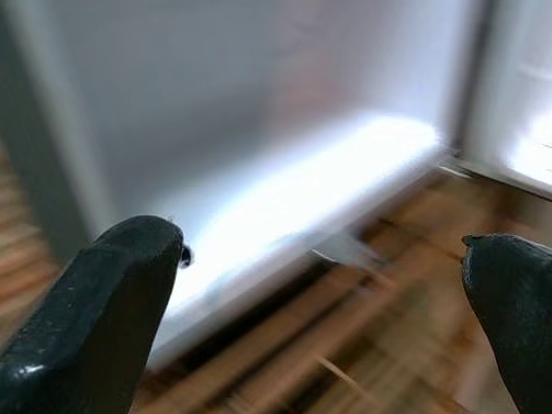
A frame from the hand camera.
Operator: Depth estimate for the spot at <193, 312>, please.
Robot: about 11.3 inches
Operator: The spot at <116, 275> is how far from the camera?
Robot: about 2.7 inches
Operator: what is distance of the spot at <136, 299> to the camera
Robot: about 3.0 inches
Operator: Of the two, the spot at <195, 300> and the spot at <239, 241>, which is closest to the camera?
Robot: the spot at <195, 300>
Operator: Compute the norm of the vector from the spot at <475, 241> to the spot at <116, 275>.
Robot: about 3.0 inches
